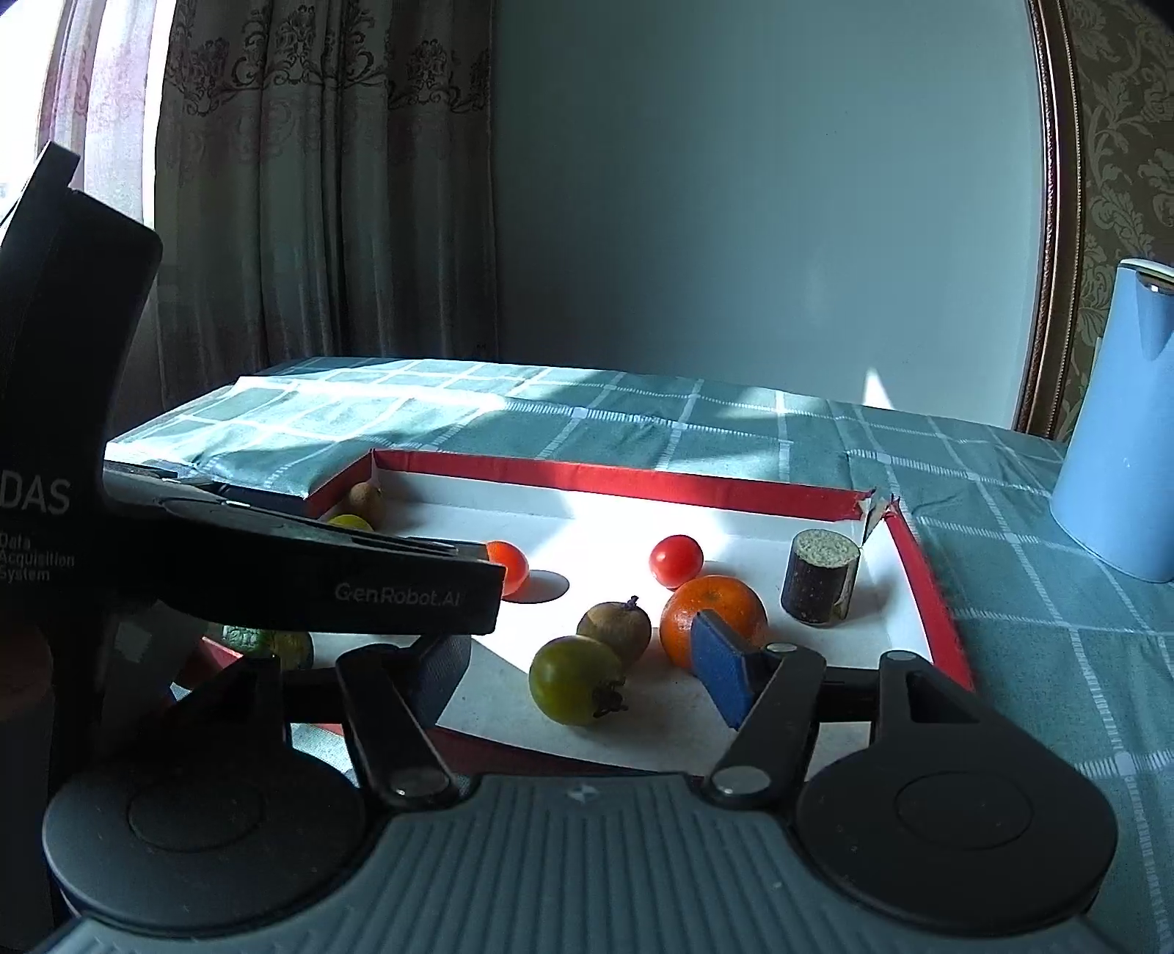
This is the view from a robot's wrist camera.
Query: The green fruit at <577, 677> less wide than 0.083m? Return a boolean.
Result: true
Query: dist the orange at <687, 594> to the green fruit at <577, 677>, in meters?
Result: roughly 0.062m
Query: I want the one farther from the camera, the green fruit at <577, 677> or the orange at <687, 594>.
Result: the orange
